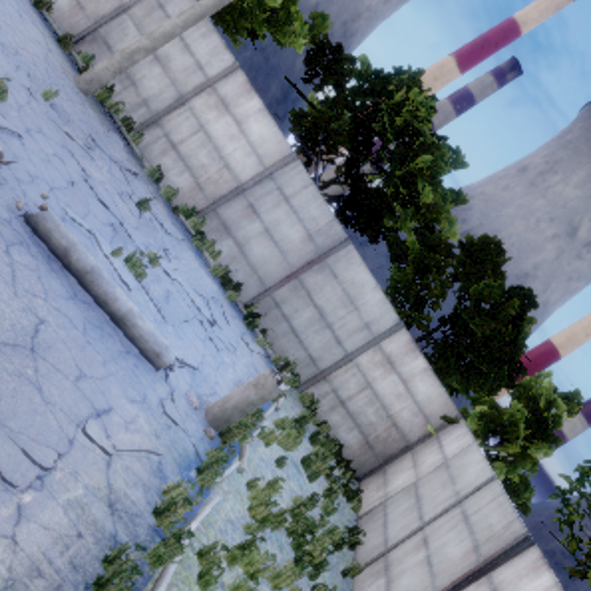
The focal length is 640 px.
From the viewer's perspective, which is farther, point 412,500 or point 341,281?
point 341,281

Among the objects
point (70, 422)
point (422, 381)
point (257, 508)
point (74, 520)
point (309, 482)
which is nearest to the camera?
point (74, 520)

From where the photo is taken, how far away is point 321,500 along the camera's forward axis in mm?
14669

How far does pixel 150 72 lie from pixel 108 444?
1371 centimetres

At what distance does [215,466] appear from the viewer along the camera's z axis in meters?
9.79

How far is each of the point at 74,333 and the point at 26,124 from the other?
524 cm

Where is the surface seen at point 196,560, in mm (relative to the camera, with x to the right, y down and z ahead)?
(-1211, 3408, 8338)

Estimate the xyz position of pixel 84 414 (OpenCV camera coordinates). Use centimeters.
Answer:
(-248, 148, 823)

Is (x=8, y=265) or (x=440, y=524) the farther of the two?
(x=440, y=524)

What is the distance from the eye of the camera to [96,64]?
762 inches

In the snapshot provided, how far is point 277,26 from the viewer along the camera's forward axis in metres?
22.0

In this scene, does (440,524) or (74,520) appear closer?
(74,520)

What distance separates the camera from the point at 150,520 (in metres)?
8.01

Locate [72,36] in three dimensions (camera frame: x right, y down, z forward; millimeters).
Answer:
(-5682, -6803, 18493)

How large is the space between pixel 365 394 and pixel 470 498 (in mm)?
6452

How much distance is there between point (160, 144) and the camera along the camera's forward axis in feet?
63.1

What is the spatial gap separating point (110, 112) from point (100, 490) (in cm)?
1372

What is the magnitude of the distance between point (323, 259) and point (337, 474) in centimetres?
620

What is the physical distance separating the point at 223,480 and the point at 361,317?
971 centimetres

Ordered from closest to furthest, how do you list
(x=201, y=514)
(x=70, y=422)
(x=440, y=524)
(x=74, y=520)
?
(x=74, y=520) < (x=70, y=422) < (x=201, y=514) < (x=440, y=524)

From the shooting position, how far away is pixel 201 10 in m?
17.1

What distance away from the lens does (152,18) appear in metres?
19.0

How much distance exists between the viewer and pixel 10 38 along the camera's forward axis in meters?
15.0
